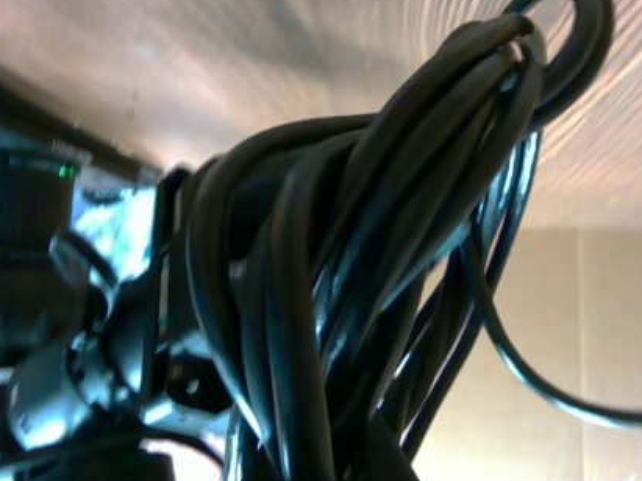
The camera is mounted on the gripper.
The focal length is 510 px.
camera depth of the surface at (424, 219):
8.4cm
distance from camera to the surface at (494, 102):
9.0cm
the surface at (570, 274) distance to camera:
81.1cm
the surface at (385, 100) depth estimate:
32.4cm
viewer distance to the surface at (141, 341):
17.4cm
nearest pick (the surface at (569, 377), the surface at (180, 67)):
the surface at (180, 67)
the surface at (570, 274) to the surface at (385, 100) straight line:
62.6cm
